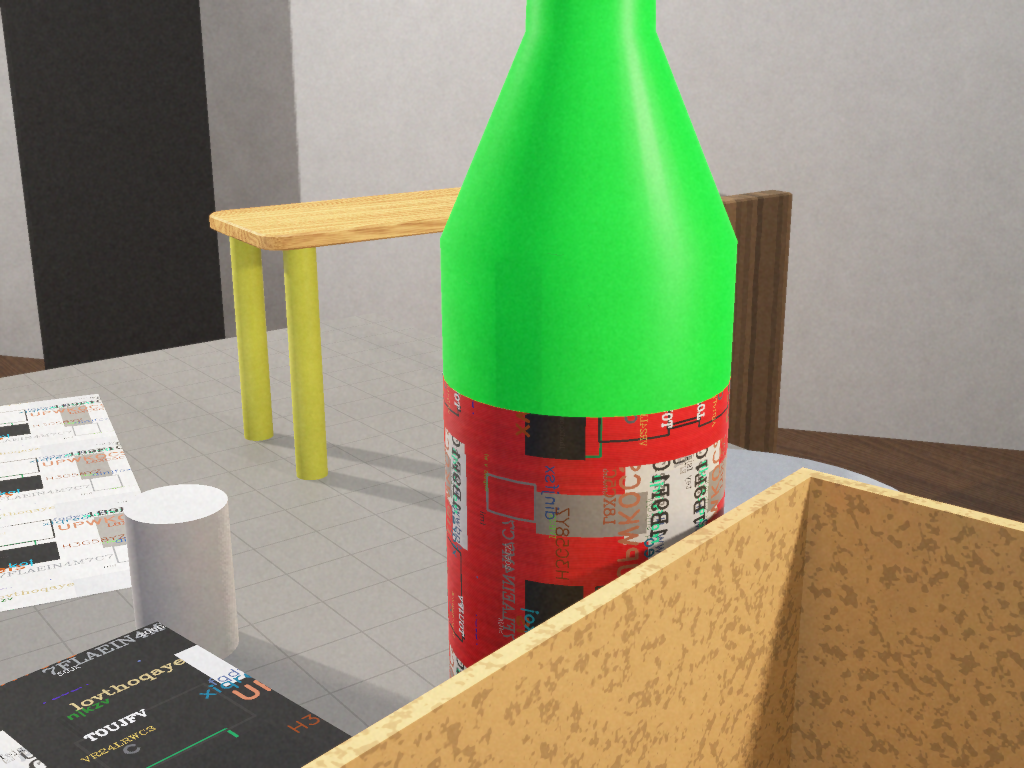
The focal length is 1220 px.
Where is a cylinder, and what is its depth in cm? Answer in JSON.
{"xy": [183, 564], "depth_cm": 45.5}
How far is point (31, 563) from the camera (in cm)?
55.7
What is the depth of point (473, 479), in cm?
30.8
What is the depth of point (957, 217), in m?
3.218
